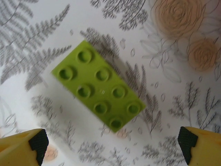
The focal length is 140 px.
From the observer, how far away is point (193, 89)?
0.120 m

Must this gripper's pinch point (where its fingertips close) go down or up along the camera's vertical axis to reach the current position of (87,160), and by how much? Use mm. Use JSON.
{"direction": "down", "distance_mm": 37}

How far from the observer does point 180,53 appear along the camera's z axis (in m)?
0.111

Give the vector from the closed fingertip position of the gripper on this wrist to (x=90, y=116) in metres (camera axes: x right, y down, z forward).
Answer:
(-0.019, -0.007, 0.023)

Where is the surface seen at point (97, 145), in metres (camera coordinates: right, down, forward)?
(-0.013, 0.057, 0.123)

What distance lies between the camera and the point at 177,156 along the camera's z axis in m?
0.135

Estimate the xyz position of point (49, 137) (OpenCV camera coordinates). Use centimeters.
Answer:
(-5.5, 4.8, 11.7)

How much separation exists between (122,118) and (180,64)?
0.067 metres

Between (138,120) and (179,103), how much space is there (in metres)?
0.040

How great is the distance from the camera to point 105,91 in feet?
0.299

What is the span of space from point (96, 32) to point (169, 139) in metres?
0.117

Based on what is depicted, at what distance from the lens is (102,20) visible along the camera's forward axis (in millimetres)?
100

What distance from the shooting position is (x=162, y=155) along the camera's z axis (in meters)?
0.132

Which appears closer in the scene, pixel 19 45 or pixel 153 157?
pixel 19 45

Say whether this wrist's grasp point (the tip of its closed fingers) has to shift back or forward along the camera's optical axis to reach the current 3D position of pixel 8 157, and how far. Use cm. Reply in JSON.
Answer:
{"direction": "back", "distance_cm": 3.3}

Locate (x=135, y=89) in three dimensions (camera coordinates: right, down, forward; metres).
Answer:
(0.020, 0.006, 0.114)

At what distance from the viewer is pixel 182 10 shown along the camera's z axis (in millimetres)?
104

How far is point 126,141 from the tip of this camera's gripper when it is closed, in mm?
39

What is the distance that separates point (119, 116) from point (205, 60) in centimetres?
8.8

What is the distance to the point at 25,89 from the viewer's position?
0.106 metres

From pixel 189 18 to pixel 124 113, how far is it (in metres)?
0.090

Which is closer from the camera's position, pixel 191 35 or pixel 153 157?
pixel 191 35

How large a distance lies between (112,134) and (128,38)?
84mm

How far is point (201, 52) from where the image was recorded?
113 millimetres
